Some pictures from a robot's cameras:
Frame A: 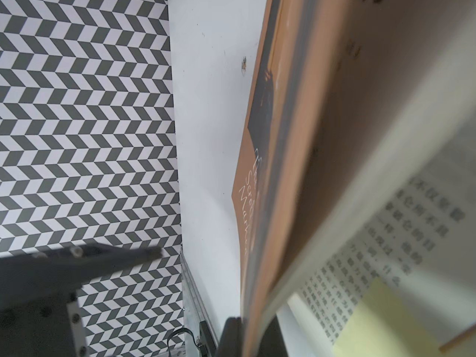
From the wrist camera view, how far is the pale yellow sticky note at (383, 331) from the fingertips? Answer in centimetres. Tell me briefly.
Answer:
6.3 centimetres.
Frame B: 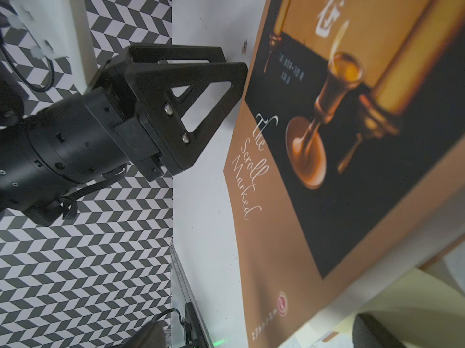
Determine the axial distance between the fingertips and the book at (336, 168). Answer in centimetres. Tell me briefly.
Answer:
The book at (336, 168): 0.6 centimetres.
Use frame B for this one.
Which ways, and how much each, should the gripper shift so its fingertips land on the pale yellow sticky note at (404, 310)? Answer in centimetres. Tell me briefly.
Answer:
Should be 6.1 centimetres right, 1.8 centimetres up and 0.7 centimetres back.
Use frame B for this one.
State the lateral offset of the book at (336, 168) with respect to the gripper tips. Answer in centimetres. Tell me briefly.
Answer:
It's 3.2 centimetres right.
